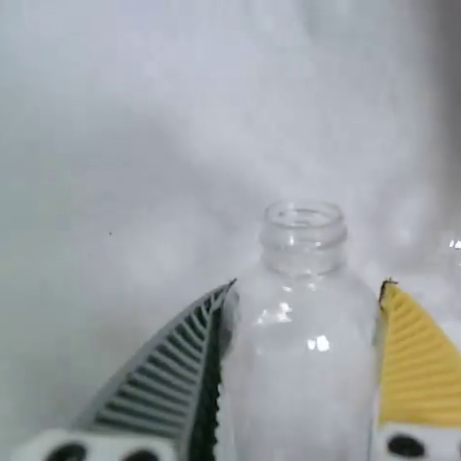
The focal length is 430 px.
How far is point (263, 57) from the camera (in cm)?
14.1
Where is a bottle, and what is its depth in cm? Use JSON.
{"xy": [300, 362], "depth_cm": 10.5}
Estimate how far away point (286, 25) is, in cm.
13.7
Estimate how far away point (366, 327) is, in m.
0.110
